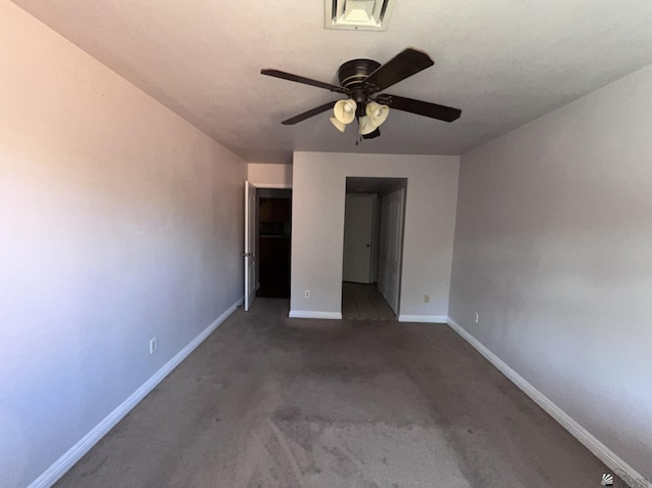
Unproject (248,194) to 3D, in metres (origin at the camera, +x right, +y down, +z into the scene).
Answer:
(-1.15, -0.73, 4.20)

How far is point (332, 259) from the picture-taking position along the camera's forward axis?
406cm

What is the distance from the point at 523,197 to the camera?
8.44 ft

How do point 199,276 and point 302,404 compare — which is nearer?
point 302,404

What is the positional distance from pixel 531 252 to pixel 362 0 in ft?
7.63

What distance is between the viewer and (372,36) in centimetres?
141

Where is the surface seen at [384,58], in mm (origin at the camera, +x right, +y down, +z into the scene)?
(328, -1045, 1604)

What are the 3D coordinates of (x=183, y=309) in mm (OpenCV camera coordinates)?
(-1422, 654, 2829)

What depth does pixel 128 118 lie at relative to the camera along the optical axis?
1986mm

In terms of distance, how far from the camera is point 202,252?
321cm

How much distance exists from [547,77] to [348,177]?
2.52m

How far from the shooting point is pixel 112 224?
6.13 feet

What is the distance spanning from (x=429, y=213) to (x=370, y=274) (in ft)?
9.04

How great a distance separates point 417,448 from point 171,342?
7.26 ft

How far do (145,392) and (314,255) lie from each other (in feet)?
7.99

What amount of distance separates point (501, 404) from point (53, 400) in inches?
118

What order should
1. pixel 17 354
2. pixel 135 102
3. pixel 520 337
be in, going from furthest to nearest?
pixel 520 337, pixel 135 102, pixel 17 354

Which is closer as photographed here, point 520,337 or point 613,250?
point 613,250

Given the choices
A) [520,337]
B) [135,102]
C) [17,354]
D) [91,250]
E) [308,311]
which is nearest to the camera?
[17,354]

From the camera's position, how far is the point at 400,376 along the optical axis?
266cm

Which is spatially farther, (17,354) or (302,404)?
(302,404)

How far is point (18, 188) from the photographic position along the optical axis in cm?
130

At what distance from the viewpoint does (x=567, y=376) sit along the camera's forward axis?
2055 millimetres
